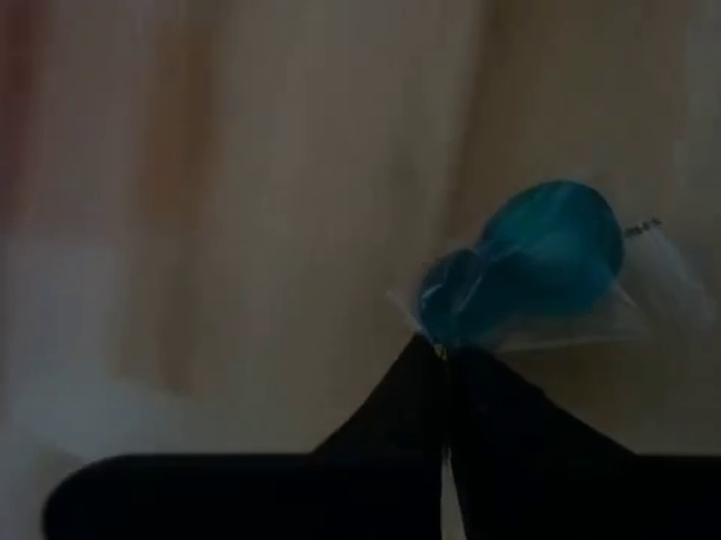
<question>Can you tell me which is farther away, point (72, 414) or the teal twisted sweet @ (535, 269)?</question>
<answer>point (72, 414)</answer>
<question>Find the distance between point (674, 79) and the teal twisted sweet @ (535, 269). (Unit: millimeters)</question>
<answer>54 millimeters</answer>
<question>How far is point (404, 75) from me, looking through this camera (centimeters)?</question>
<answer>12.4 centimeters</answer>
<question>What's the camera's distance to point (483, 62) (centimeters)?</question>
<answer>11.7 centimeters</answer>
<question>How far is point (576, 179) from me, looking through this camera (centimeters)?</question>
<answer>11.0 centimeters</answer>
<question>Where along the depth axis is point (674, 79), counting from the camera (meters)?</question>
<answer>0.103 meters</answer>
